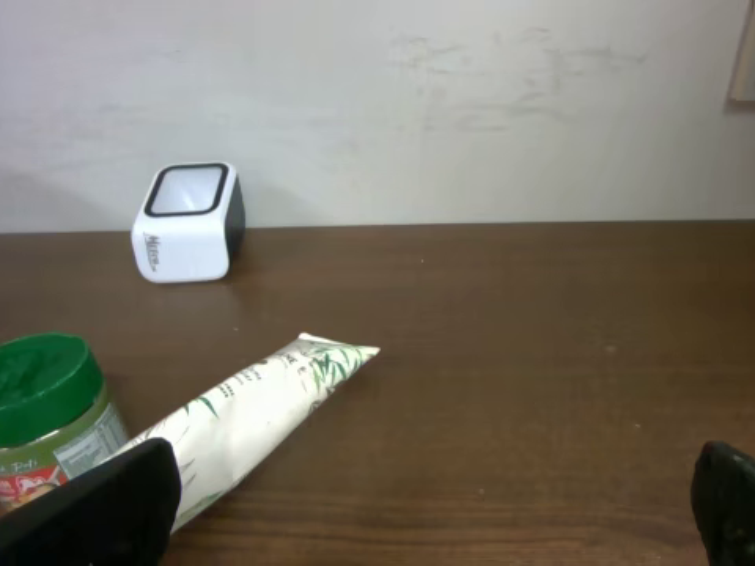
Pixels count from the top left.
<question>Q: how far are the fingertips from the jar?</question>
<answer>About 24.4 cm straight-line.</answer>
